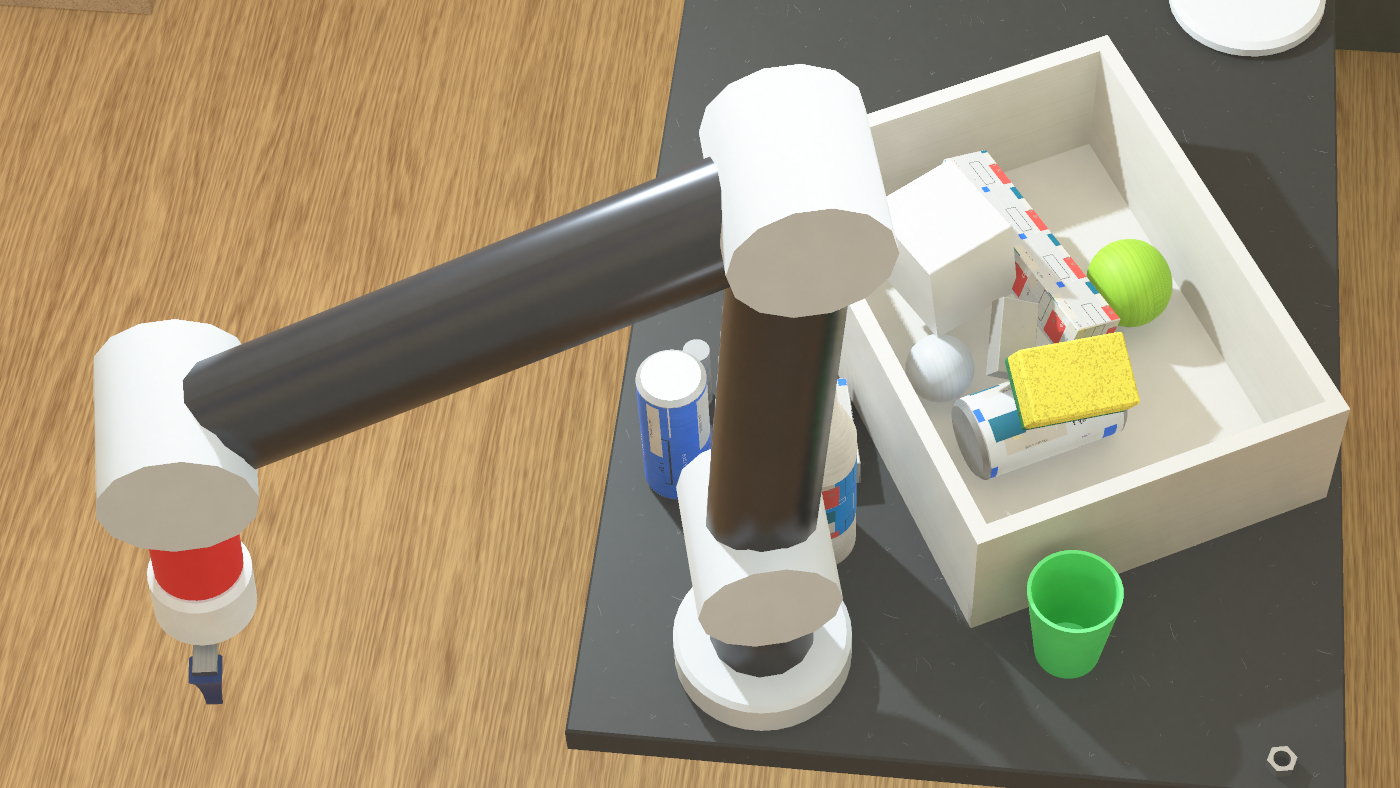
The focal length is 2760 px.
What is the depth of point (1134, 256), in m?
2.17
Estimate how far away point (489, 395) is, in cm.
321.9
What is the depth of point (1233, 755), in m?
2.00
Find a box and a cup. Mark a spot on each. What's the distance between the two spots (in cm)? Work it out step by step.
Box: at (1041, 261), depth ~ 215.1 cm
Cup: at (1072, 610), depth ~ 205.7 cm
Gap in the image plane ~ 26.5 cm
Depth gap = 215.1 - 205.7 = 9.4 cm
Total distance = sqrt(gap in the image plane**2 + depth gap**2) = sqrt(26.5**2 + 9.4**2) = 28.1 cm
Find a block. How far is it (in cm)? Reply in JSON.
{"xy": [1010, 332], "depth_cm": 210.2}
